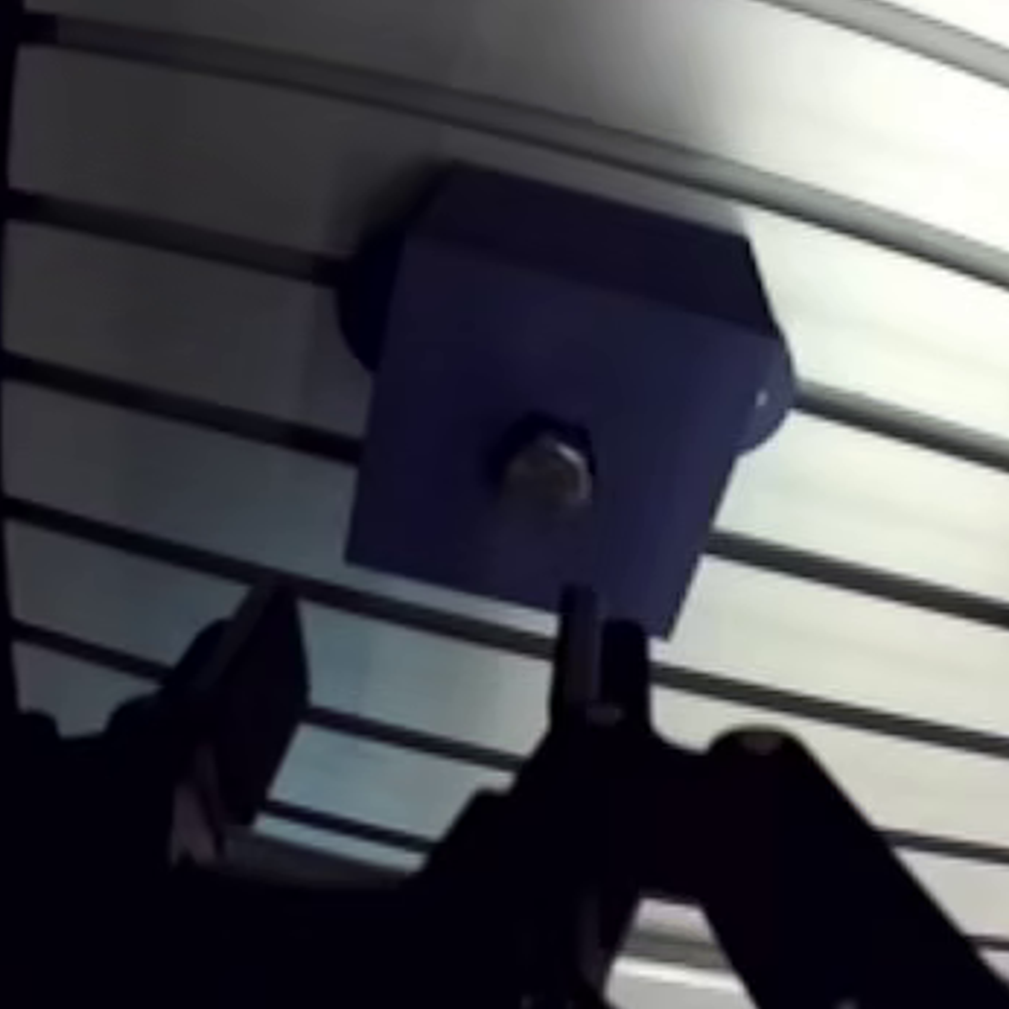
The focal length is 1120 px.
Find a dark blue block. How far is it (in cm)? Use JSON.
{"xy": [581, 325], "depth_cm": 21.2}
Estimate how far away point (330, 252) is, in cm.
27.5
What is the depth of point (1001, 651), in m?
0.337
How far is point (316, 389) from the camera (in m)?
0.296
